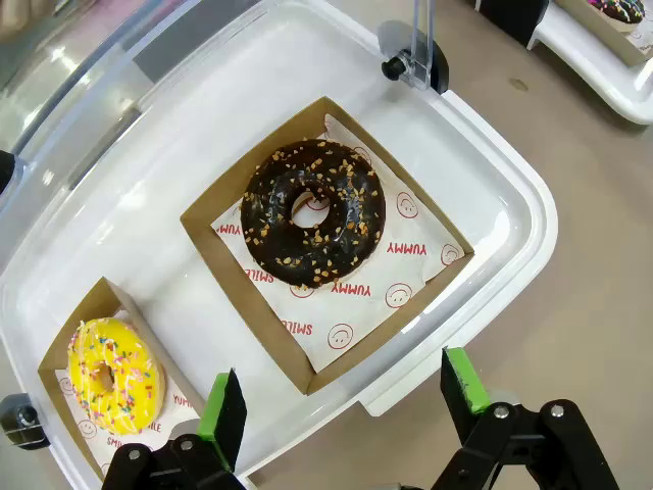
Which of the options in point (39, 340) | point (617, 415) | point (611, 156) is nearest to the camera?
point (617, 415)

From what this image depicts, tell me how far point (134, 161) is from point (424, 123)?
242mm

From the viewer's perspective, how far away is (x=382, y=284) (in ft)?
0.776

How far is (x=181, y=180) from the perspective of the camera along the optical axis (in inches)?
10.86

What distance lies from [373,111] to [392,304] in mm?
135

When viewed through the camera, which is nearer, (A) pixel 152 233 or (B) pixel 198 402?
(B) pixel 198 402

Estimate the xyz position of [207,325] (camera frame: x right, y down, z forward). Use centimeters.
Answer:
(-8.5, 5.4, 25.3)

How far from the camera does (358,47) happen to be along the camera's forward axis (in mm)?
251

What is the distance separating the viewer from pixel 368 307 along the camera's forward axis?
9.25 inches

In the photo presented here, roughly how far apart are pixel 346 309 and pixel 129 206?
201mm

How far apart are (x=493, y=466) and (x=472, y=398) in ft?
0.107

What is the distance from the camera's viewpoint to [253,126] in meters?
0.271

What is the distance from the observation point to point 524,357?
22.2 centimetres

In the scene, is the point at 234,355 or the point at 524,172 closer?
the point at 524,172

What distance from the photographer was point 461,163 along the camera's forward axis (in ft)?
0.758

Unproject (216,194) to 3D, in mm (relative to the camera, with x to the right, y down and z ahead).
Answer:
(-75, -38, 244)

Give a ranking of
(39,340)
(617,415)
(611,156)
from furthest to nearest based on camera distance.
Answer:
1. (39,340)
2. (611,156)
3. (617,415)

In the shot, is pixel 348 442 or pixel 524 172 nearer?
pixel 524 172

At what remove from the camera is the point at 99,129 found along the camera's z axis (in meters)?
0.268

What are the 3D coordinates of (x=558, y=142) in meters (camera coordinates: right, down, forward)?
(0.180, -0.084, 0.238)

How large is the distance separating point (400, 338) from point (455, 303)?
40 millimetres

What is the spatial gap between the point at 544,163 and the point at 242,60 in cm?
25.9

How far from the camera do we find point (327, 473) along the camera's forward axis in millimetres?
232
